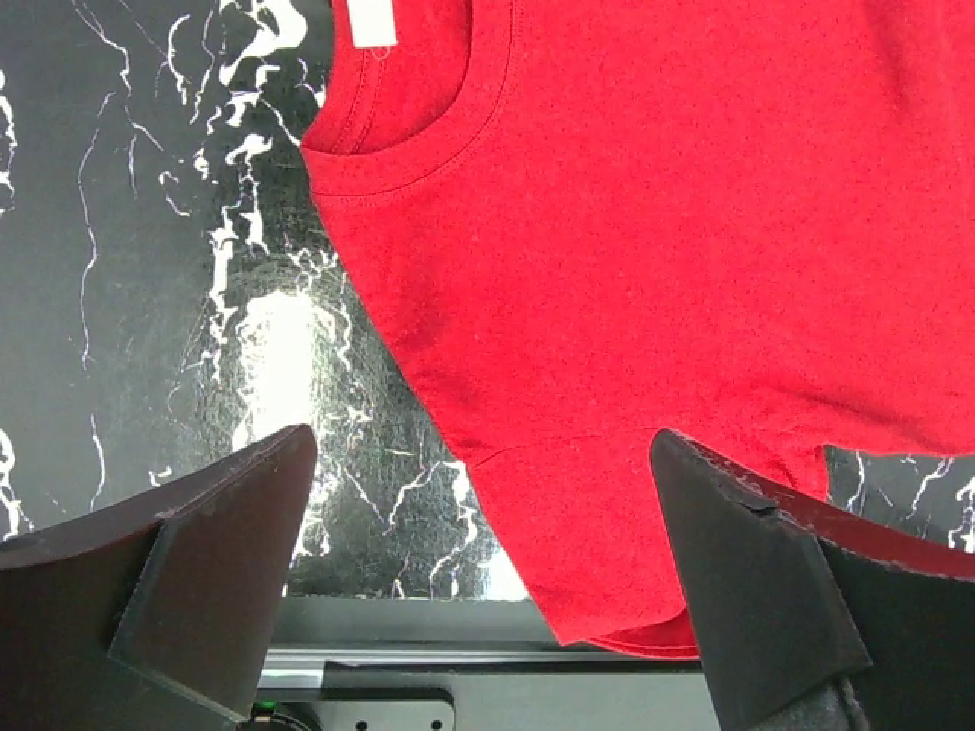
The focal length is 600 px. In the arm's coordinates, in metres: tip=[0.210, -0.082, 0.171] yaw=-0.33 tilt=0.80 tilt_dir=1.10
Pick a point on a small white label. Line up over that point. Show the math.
Small white label: pixel (374, 26)
Going straight down, the gripper lands at: (441, 384)
Gap right in the picture ≈ -0.034 m
Gap up in the picture ≈ 0.168 m
Picture right, in the arm's axes = (cos(yaw), sin(yaw)) = (cos(-0.33), sin(-0.33)) = (0.946, -0.324)
Picture up, in the arm's axes = (-sin(yaw), cos(yaw)) = (0.324, 0.946)
Move = gap right * picture right + gap up * picture up = -0.034 * (0.946, -0.324) + 0.168 * (0.324, 0.946) = (0.022, 0.170) m
Goal = tip + move = (0.210, -0.082) + (0.022, 0.170) = (0.232, 0.088) m
Length of the move = sqrt(0.022^2 + 0.170^2) = 0.171 m
Lined up before the move (within 0.02 m)? 0.171 >= 0.02, so no
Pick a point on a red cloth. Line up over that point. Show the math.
Red cloth: pixel (617, 221)
Going straight down, the gripper lands at: (441, 384)
Gap right in the picture ≈ 0.090 m
Gap up in the picture ≈ 0.085 m
Picture right, in the arm's axes = (cos(yaw), sin(yaw)) = (cos(-0.33), sin(-0.33)) = (0.946, -0.324)
Picture up, in the arm's axes = (-sin(yaw), cos(yaw)) = (0.324, 0.946)
Move = gap right * picture right + gap up * picture up = 0.090 * (0.946, -0.324) + 0.085 * (0.324, 0.946) = (0.113, 0.051) m
Goal = tip + move = (0.210, -0.082) + (0.113, 0.051) = (0.323, -0.031) m
Length of the move = sqrt(0.113^2 + 0.051^2) = 0.124 m
Lined up before the move (within 0.02 m)? 0.124 >= 0.02, so no
